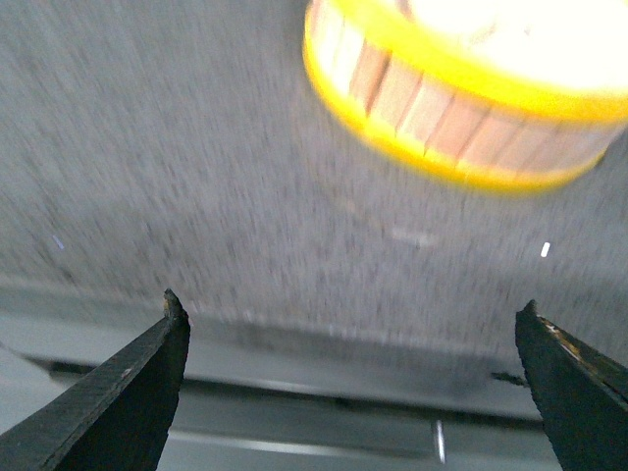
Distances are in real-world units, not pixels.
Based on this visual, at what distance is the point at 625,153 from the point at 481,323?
7.67 inches

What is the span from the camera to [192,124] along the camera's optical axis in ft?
0.670

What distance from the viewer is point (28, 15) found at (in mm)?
223

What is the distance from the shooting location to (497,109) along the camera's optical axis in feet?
0.578

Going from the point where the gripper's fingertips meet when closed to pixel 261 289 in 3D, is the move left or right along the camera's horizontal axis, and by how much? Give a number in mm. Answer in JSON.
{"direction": "left", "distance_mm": 31}

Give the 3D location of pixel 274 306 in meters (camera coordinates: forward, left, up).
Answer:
(0.162, 0.016, -0.027)

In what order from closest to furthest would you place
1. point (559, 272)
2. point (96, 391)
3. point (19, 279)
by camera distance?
1. point (96, 391)
2. point (19, 279)
3. point (559, 272)

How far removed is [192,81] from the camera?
22.1cm

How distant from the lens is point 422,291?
18.0 cm

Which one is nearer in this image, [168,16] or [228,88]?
[228,88]

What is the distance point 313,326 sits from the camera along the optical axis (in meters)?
0.161

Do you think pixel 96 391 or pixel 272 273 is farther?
pixel 272 273

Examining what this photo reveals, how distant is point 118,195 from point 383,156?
0.138 metres

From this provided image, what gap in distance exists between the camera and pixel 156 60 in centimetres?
22.4

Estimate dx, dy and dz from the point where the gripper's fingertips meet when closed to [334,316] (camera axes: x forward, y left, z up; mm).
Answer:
(64, 0, -10)

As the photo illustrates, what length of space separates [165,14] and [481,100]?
20.4cm

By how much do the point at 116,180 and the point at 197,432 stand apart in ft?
0.377

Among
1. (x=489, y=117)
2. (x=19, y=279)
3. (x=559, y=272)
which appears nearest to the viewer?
(x=19, y=279)

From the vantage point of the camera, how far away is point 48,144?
180 mm

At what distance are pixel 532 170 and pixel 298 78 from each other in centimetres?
14.5

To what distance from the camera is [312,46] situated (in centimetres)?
23.2

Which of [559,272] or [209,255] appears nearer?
[209,255]

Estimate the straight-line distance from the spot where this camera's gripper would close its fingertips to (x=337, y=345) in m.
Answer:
0.064

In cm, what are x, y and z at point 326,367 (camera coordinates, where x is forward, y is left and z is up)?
(16.2, -0.5, -5.2)

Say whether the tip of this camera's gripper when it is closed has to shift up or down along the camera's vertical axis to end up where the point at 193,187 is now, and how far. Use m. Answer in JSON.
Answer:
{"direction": "up", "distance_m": 0.046}

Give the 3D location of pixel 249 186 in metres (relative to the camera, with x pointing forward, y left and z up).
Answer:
(0.191, 0.031, 0.026)

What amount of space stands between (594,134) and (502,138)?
46mm
